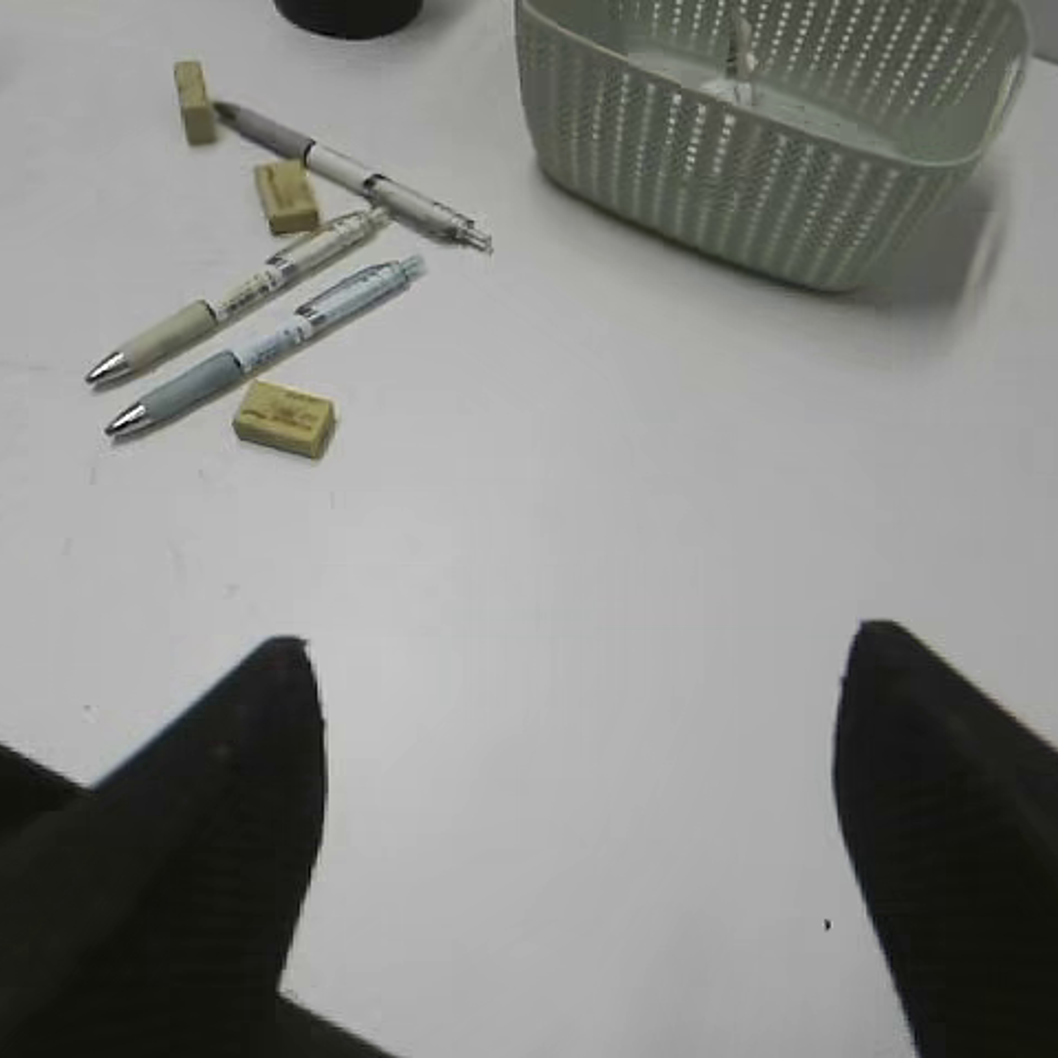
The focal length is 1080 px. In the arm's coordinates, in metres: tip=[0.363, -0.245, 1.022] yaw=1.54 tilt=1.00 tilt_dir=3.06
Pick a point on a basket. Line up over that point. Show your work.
Basket: pixel (801, 181)
Spot straight below the gripper: (513, 1006)
Gap right in the picture ≈ 0.105 m
Gap up in the picture ≈ 0.289 m
Picture right, in the arm's axes = (cos(yaw), sin(yaw)) = (cos(1.54), sin(1.54)) = (0.031, 1.000)
Picture up, in the arm's axes = (-sin(yaw), cos(yaw)) = (-1.000, 0.031)
Move = gap right × picture right + gap up × picture up = 0.105 × (0.031, 1.000) + 0.289 × (-1.000, 0.031) = (-0.286, 0.114) m
Goal = tip + move = (0.363, -0.245) + (-0.286, 0.114) = (0.077, -0.131) m
Distance to move = √((-0.286)² + 0.114²) = 0.308 m
Lined up before moving (within 0.02 m)? 0.308 ≥ 0.02, so no
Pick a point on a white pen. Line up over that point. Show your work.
White pen: pixel (300, 258)
Spot straight below the gripper: (513, 1006)
Gap right in the picture ≈ -0.096 m
Gap up in the picture ≈ 0.282 m
Picture right, in the arm's axes = (cos(yaw), sin(yaw)) = (cos(1.54), sin(1.54)) = (0.031, 1.000)
Picture up, in the arm's axes = (-sin(yaw), cos(yaw)) = (-1.000, 0.031)
Move = gap right × picture right + gap up × picture up = -0.096 × (0.031, 1.000) + 0.282 × (-1.000, 0.031) = (-0.285, -0.087) m
Goal = tip + move = (0.363, -0.245) + (-0.285, -0.087) = (0.078, -0.332) m
Distance to move = √((-0.285)² + (-0.087)²) = 0.298 m
Lined up before moving (within 0.02 m)? 0.298 ≥ 0.02, so no
